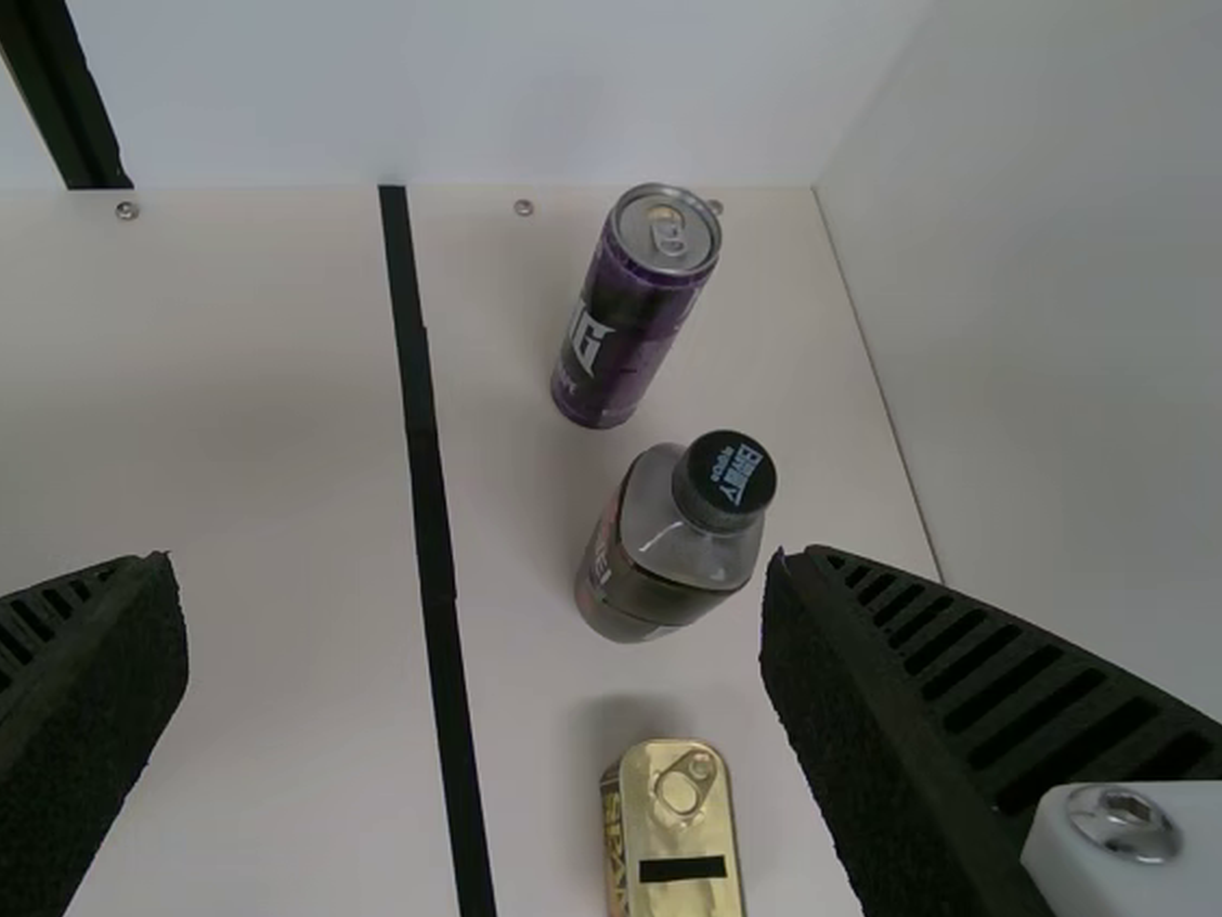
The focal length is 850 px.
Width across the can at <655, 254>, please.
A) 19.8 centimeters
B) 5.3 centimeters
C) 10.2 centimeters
B
